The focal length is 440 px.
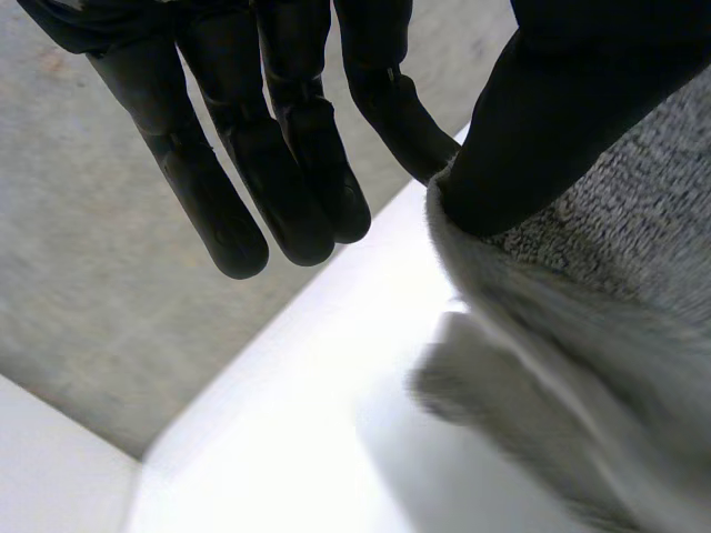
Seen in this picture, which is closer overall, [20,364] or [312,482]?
[312,482]

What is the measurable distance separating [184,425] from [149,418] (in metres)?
0.07

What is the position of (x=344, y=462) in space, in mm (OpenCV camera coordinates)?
(-8, 133, 300)

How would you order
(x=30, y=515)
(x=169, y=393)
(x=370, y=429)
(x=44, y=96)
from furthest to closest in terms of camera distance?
1. (x=169, y=393)
2. (x=44, y=96)
3. (x=30, y=515)
4. (x=370, y=429)

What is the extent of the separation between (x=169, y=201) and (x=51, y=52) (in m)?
0.20

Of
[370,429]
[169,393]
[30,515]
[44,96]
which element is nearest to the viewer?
[370,429]

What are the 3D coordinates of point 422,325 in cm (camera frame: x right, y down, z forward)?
(5.3, 4.4, 34.7)

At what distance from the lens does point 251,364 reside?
1.835 feet

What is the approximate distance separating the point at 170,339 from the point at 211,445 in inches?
7.41

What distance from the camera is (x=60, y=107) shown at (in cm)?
50.9

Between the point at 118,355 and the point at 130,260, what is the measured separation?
0.431 feet

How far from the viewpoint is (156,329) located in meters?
0.59

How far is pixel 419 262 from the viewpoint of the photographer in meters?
0.44

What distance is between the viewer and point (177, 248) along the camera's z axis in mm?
579

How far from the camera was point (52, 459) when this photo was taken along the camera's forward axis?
493 mm

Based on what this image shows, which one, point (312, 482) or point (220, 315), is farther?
point (220, 315)

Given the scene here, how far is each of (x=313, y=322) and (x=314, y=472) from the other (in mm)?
220

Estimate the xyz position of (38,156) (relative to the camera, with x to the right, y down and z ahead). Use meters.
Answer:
(-0.376, -0.135, 0.511)

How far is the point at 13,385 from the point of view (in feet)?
1.75

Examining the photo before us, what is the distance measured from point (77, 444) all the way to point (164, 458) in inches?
4.30

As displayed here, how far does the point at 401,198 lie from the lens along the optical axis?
63.9cm

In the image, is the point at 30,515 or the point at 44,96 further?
the point at 44,96

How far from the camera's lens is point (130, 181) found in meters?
0.55
